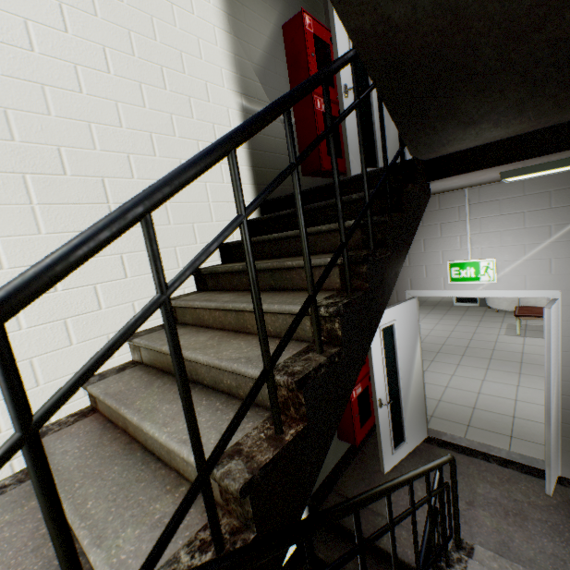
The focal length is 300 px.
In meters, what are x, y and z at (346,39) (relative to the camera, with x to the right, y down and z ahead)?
(0.62, -2.49, 3.04)

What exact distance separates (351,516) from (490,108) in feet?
12.7

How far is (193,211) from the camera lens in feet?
7.93

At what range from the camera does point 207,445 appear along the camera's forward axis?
1.01 meters

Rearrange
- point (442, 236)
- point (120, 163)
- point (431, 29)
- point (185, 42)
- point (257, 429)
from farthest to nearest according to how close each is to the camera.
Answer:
point (442, 236)
point (185, 42)
point (120, 163)
point (431, 29)
point (257, 429)

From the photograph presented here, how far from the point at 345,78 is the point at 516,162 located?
1982 millimetres

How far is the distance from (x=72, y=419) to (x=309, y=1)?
16.3 ft

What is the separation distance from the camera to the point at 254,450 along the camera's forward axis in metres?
0.95

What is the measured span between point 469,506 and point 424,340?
4869mm

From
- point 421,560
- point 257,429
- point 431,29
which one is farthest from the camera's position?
point 421,560

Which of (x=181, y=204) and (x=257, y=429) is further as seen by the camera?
(x=181, y=204)

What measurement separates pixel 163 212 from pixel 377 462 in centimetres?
402

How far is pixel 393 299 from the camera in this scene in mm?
4184

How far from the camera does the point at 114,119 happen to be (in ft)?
6.48

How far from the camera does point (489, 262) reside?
3.35 m

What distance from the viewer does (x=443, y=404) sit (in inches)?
195

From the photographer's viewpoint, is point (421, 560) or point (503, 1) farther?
point (421, 560)

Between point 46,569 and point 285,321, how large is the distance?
125cm

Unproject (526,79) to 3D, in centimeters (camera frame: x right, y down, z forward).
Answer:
(108, -92, 136)

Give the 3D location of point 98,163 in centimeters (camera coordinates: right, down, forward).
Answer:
(-120, -78, 190)

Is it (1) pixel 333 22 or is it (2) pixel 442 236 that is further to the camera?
(2) pixel 442 236

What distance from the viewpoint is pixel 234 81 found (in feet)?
9.07

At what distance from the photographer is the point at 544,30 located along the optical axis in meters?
1.17
